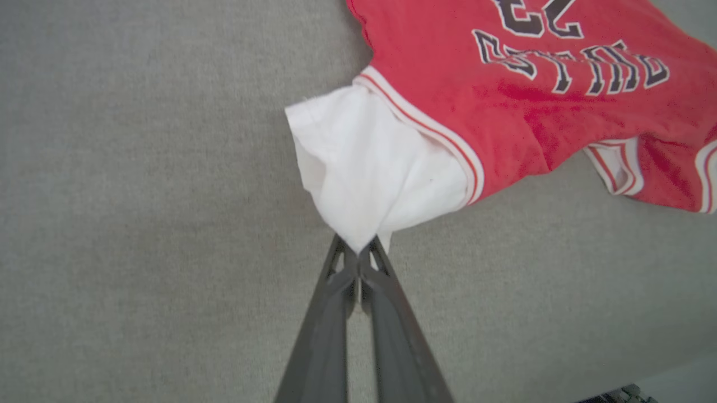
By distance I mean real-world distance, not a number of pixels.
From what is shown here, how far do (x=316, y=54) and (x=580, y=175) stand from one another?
23.5 cm

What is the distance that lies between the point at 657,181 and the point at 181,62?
0.396 meters

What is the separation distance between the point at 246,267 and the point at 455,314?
150 millimetres

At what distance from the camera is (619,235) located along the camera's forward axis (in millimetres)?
224

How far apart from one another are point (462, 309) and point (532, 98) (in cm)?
15.6

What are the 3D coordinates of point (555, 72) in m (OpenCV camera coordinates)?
(0.134, -0.082, 0.180)

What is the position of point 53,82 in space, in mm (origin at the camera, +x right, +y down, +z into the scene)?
(-217, -80, 182)

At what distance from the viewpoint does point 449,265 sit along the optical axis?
7.77 inches

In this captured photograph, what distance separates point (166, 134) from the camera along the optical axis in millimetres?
183

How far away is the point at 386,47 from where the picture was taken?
17.7cm

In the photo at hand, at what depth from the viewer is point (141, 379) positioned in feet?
0.540

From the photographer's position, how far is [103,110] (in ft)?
0.595

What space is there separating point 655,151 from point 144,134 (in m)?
0.396

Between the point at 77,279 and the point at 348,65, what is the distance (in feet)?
0.757

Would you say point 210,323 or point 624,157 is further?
point 624,157

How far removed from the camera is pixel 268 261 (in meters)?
0.179

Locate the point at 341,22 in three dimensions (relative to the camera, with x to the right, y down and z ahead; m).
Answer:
(-0.013, -0.139, 0.219)

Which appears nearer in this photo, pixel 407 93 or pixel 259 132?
pixel 407 93

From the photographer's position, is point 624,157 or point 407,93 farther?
point 624,157

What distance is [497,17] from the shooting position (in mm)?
207

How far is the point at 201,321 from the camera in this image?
0.171 meters
